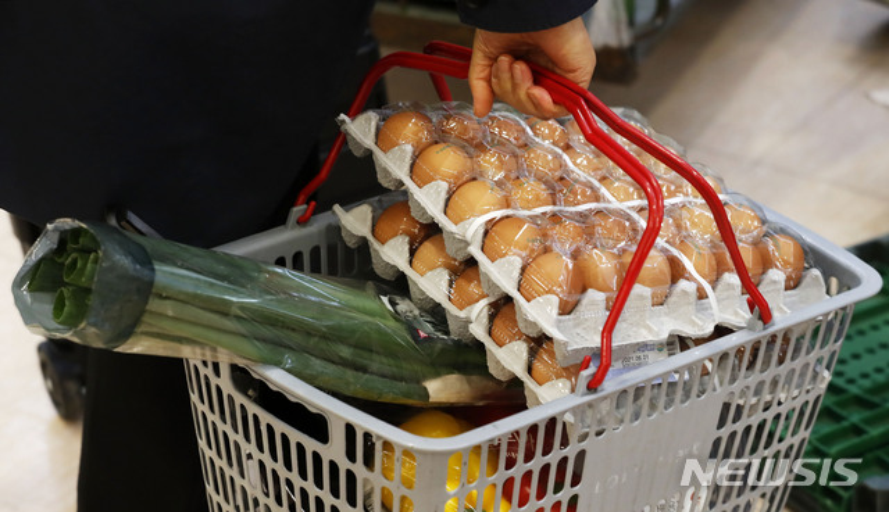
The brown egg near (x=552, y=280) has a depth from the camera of 41.1 inches.
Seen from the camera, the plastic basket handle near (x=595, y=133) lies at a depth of 41.1 inches.
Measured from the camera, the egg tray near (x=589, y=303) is 41.1 inches away.
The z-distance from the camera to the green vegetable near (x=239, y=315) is 40.2 inches.
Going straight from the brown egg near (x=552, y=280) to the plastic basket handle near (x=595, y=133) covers 4.4 inches.
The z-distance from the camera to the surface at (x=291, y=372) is 40.9 inches.
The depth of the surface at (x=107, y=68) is 40.8 inches.
